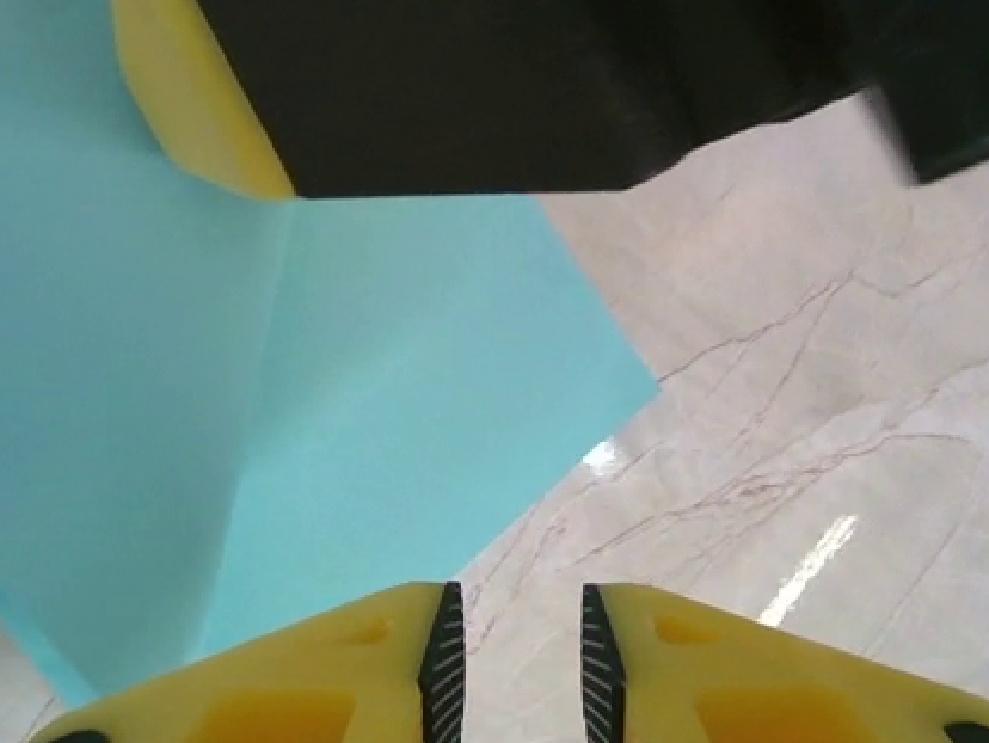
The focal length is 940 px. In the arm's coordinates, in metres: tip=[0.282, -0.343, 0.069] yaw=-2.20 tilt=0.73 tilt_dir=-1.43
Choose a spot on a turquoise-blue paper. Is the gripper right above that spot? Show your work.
Turquoise-blue paper: pixel (185, 414)
Spot straight below the gripper: (333, 530)
Offset right in the image ~ -0.021 m
Offset up in the image ~ 0.018 m
Image right, in the arm's axes = (cos(yaw), sin(yaw)) = (cos(-2.20), sin(-2.20)) = (-0.589, -0.808)
Image up, in the arm's axes = (-sin(yaw), cos(yaw)) = (0.808, -0.589)
Move = offset right * image right + offset up * image up = -0.021 * (-0.589, -0.808) + 0.018 * (0.808, -0.589) = (0.027, 0.006) m
Goal = tip + move = (0.282, -0.343) + (0.027, 0.006) = (0.309, -0.337) m
Distance to move = sqrt(0.027**2 + 0.006**2) = 0.028 m
Lined up (within 0.02 m)? 0.028 >= 0.02, so no
